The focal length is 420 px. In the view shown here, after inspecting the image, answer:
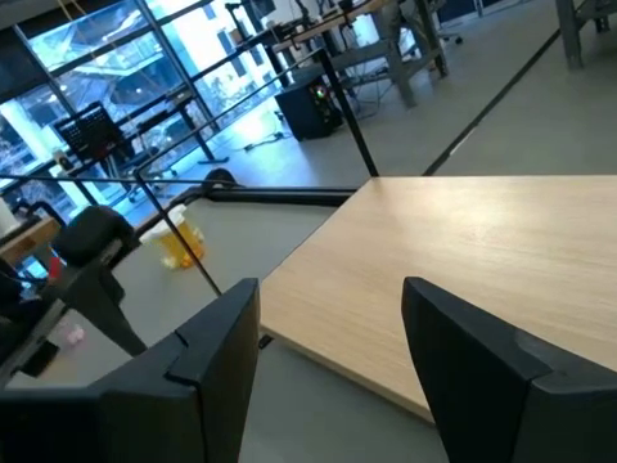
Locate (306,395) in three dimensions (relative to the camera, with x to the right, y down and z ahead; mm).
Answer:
(-1, 103, 262)

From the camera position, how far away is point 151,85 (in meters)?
3.60

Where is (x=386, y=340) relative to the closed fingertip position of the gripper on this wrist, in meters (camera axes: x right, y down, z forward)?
(0.031, 0.037, 0.105)

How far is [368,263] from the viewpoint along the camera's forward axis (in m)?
0.27

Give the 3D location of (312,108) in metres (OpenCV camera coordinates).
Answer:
(0.032, -0.926, 3.157)

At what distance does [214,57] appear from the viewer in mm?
3750

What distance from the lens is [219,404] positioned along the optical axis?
2.65 inches

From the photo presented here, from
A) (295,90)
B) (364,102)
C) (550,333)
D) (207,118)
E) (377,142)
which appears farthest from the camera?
(207,118)

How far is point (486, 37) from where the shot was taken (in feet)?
11.36

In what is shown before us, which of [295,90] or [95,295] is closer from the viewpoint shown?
[95,295]

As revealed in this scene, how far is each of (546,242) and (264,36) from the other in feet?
11.55

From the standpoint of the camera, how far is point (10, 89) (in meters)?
3.17

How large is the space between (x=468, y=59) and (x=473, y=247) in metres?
3.46

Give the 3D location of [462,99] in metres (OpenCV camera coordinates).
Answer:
(0.969, -0.832, 2.651)

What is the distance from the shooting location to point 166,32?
3540 millimetres

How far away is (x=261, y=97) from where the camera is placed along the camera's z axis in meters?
3.77

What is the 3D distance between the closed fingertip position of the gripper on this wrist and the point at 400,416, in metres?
0.15

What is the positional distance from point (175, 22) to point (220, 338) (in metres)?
4.10

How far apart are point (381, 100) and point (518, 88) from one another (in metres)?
1.08

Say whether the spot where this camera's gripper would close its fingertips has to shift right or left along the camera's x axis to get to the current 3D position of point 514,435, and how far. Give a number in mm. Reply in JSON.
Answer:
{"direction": "right", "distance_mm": 23}

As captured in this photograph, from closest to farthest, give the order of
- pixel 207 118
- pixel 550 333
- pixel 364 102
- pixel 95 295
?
pixel 550 333 < pixel 95 295 < pixel 364 102 < pixel 207 118

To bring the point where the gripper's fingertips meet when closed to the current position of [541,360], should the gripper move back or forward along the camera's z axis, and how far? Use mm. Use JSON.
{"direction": "back", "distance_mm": 43}

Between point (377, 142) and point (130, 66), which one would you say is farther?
point (130, 66)

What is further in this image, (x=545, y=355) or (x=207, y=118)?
(x=207, y=118)

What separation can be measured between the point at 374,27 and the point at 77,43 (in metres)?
2.37

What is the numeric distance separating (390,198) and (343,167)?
2.09 metres

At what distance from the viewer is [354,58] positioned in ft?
10.31
